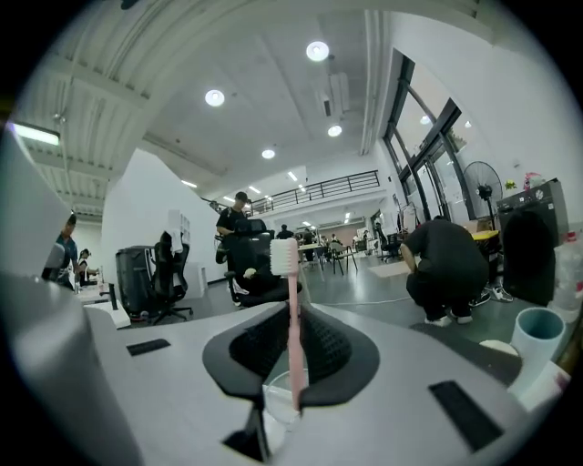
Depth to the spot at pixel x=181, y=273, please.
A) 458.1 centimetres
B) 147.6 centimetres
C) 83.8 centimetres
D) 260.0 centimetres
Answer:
B
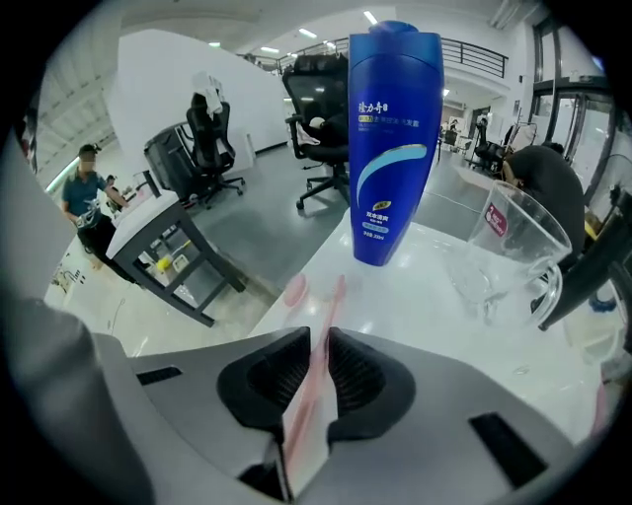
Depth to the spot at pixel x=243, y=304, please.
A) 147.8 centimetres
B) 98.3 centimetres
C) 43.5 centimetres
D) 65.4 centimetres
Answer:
B
